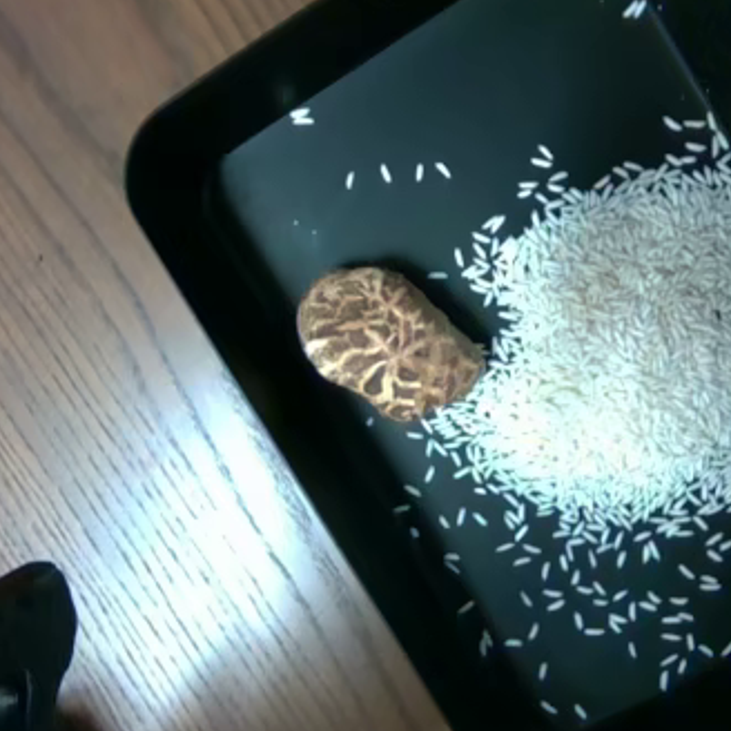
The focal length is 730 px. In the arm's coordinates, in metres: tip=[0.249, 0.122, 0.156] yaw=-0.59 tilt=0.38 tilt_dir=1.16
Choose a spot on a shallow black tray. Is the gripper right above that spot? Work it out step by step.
Shallow black tray: at (252, 217)
Spot straight below the gripper: (441, 406)
Gap right in the image ≈ -0.069 m
Gap up in the image ≈ 0.064 m
Image right, in the arm's axes = (cos(yaw), sin(yaw)) = (cos(-0.59), sin(-0.59)) = (0.831, -0.556)
Image up, in the arm's axes = (-sin(yaw), cos(yaw)) = (0.556, 0.831)
Move = gap right × image right + gap up × image up = -0.069 × (0.831, -0.556) + 0.064 × (0.556, 0.831) = (-0.022, 0.092) m
New position = tip + move = (0.249, 0.122) + (-0.022, 0.092) = (0.227, 0.214) m
Length of the move = √((-0.022)² + 0.092²) = 0.095 m
Lined up (within 0.02 m)? 0.095 ≥ 0.02, so no
